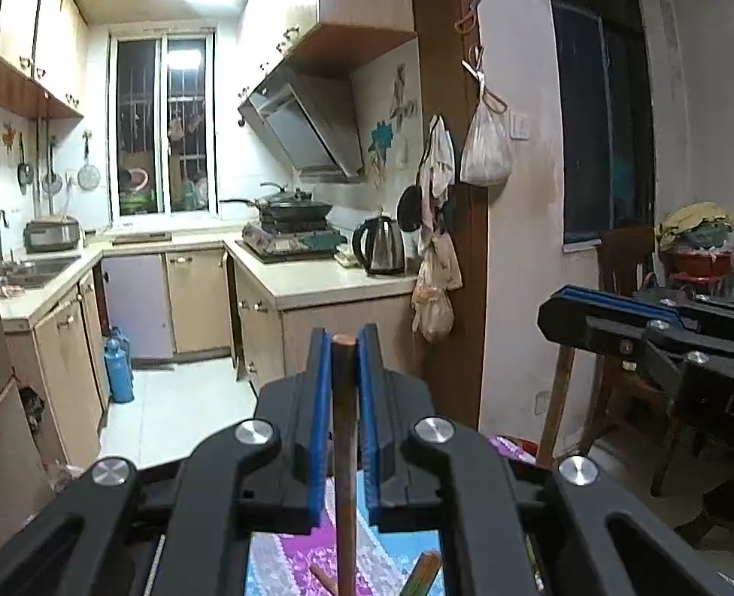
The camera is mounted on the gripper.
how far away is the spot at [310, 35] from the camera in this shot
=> About 132 centimeters from the camera.
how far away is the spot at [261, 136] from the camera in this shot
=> About 284 centimeters from the camera.
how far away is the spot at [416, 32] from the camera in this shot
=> About 131 centimeters from the camera.
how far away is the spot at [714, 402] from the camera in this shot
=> About 11 centimeters from the camera.
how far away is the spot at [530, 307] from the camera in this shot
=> About 141 centimeters from the camera.
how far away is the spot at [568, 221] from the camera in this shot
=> About 145 centimeters from the camera.
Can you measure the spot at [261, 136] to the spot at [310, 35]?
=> Estimated: 161 centimeters.
